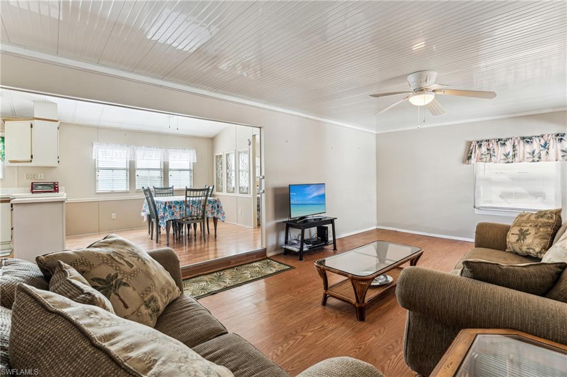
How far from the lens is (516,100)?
399cm

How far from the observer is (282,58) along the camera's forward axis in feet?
8.69

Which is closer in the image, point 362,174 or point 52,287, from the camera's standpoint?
point 52,287

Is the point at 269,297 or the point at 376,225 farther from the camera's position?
the point at 376,225

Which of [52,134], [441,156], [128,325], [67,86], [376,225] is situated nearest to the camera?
[128,325]

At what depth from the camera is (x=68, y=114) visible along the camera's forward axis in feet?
17.0

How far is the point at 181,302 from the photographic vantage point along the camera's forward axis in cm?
157

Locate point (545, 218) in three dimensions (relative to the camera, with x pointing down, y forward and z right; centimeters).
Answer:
(28, 255, 247)

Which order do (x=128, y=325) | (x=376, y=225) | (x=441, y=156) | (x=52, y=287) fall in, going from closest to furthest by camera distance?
(x=128, y=325), (x=52, y=287), (x=441, y=156), (x=376, y=225)

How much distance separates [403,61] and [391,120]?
2.84 meters

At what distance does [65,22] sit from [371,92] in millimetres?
3315

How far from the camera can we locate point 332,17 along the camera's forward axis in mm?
1971

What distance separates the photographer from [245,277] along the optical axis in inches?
134

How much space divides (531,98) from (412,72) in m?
2.33

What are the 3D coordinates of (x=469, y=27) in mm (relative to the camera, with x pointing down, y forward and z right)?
(-1261, 2117, 1459)

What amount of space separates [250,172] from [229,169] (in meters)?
0.98

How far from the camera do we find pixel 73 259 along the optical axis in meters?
1.22

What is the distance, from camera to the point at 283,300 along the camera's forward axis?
275 centimetres

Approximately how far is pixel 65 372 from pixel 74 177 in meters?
6.54

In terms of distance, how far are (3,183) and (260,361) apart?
597 centimetres

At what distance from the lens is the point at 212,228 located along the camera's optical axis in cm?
661

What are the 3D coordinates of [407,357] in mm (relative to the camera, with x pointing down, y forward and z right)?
(1027, 1645, 756)

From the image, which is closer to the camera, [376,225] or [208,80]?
[208,80]
